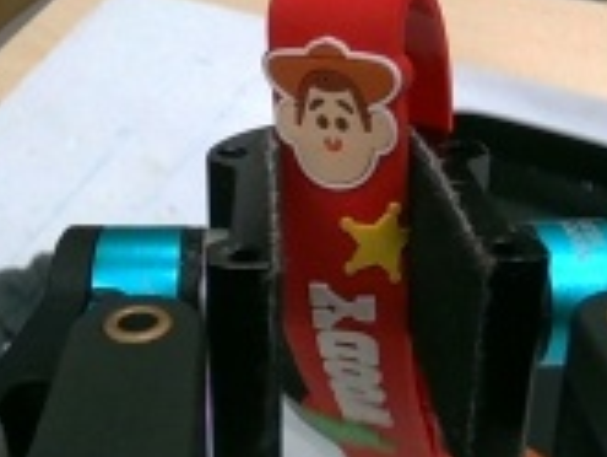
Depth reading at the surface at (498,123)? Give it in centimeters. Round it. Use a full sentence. The image puts the surface at (498,123) at a depth of 36cm.
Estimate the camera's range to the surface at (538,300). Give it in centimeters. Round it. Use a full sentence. Seen from the camera, the surface at (538,300) lies at a depth of 8cm.
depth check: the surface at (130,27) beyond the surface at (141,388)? Yes.
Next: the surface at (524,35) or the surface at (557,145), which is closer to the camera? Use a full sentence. Checking the surface at (524,35) against the surface at (557,145), the one with less depth is the surface at (557,145).
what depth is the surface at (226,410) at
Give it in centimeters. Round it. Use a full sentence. The image puts the surface at (226,410) at a depth of 8cm.
